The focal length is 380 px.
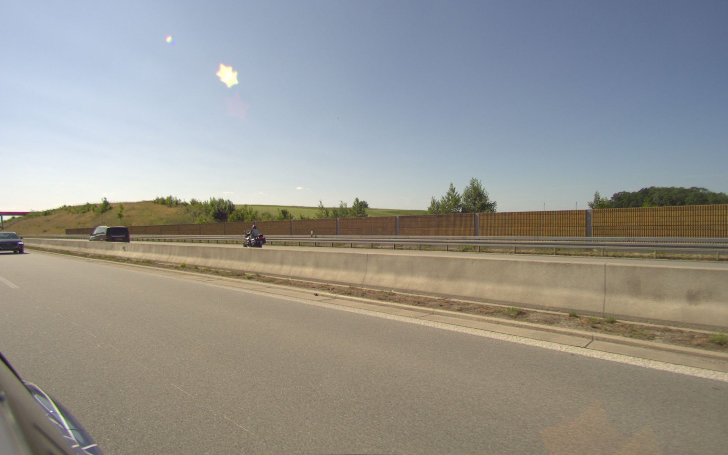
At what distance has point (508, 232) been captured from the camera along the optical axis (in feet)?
72.0

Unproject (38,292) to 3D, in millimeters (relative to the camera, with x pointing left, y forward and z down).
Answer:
(8193, 9688, 1645)

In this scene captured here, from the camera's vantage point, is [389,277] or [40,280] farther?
[40,280]

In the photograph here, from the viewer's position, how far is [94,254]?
23916mm

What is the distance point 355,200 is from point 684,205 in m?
24.5

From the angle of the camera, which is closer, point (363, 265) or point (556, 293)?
point (556, 293)

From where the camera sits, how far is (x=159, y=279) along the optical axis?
38.9ft

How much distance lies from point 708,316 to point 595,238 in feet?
46.6

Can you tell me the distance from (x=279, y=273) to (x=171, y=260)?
7.73 m

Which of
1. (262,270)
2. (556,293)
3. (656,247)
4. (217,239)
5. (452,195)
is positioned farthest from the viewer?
(217,239)

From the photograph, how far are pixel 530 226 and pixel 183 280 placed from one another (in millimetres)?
17796

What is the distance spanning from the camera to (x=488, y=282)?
7.19 meters

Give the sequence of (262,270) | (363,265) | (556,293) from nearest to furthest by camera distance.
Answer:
(556,293) → (363,265) → (262,270)

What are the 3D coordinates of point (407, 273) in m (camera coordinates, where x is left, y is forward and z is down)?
(-1.09, 8.44, 1.02)

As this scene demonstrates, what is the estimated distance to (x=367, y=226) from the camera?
95.1 ft

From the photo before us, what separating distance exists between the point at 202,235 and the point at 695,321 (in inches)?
1877

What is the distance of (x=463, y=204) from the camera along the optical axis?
1134 inches

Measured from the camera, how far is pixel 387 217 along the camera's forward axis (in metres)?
27.7

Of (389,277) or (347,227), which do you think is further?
(347,227)

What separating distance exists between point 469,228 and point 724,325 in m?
18.7

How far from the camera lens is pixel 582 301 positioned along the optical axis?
609 centimetres

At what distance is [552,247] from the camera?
61.6ft

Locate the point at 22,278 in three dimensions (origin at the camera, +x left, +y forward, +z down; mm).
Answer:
(11479, 12923, 1720)
